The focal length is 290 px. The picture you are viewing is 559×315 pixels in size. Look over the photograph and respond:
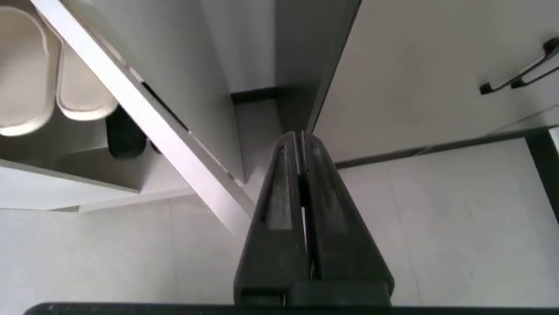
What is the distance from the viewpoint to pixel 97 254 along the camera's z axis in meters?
0.96

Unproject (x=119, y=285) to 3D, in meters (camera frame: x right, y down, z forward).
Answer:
(-0.522, 0.431, 0.942)

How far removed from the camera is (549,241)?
3.254 ft

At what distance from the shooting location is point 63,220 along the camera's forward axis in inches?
38.66

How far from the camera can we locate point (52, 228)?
3.206ft

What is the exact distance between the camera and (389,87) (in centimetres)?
33.9

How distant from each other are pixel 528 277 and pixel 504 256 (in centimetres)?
10.4

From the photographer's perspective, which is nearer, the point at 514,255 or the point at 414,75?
the point at 414,75

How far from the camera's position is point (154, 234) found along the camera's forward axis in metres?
0.97

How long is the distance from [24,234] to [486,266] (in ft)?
5.24

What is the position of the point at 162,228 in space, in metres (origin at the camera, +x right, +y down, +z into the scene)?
(-0.386, 0.248, 0.968)

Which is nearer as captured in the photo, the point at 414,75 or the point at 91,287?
the point at 414,75

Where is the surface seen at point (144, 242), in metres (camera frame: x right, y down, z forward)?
(-0.446, 0.294, 0.963)

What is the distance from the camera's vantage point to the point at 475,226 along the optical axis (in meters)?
0.98

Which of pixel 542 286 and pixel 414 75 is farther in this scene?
pixel 542 286

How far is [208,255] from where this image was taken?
952mm

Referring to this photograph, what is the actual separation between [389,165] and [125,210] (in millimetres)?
932

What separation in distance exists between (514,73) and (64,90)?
2.027 feet

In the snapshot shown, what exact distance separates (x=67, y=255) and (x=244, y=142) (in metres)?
0.71

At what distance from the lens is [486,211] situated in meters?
0.99

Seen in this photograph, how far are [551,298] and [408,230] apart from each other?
1.776 ft
